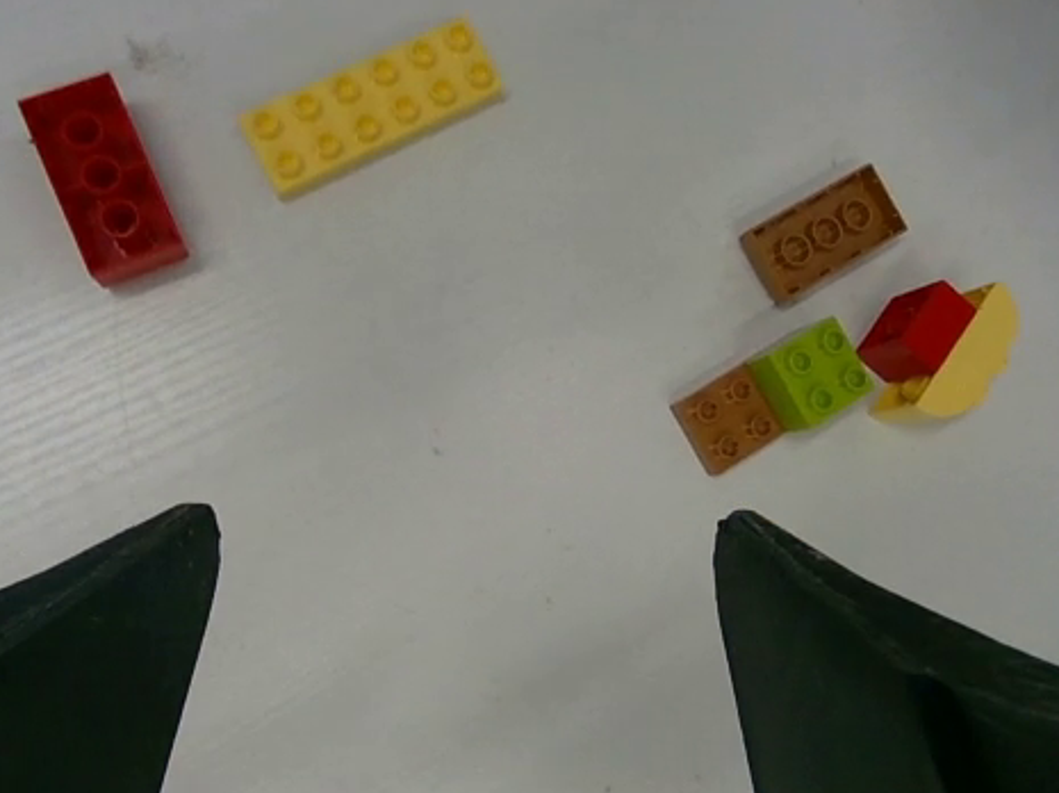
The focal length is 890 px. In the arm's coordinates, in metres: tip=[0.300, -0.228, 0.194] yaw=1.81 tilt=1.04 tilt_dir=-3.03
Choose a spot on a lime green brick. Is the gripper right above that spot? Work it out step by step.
Lime green brick: pixel (811, 374)
Going straight down, the gripper lands at: (374, 540)
Gap right in the image ≈ 0.156 m
Gap up in the image ≈ 0.061 m
Image right, in the arm's axes = (cos(yaw), sin(yaw)) = (cos(1.81), sin(1.81)) = (-0.237, 0.972)
Image up, in the arm's axes = (-sin(yaw), cos(yaw)) = (-0.972, -0.237)
Move = gap right × image right + gap up × image up = 0.156 × (-0.237, 0.972) + 0.061 × (-0.972, -0.237) = (-0.096, 0.137) m
Goal = tip + move = (0.300, -0.228) + (-0.096, 0.137) = (0.204, -0.091) m
Length of the move = √((-0.096)² + 0.137²) = 0.167 m
Lined up (within 0.02 m)? 0.167 ≥ 0.02, so no
